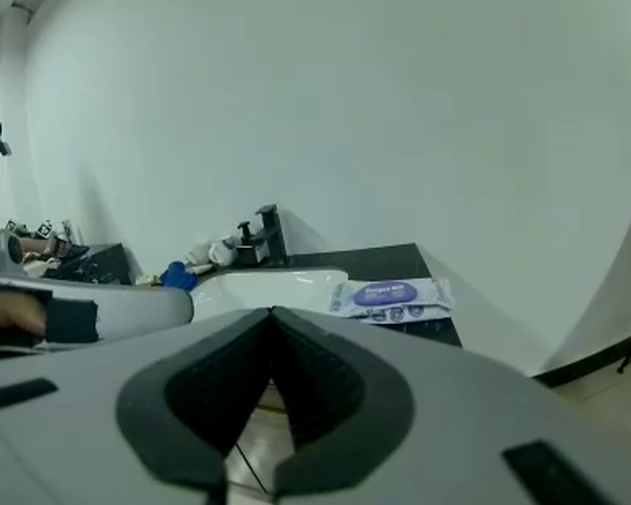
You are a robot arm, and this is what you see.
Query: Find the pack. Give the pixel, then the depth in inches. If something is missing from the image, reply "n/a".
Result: (387, 297), 17 inches
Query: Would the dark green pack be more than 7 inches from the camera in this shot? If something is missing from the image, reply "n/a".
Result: n/a
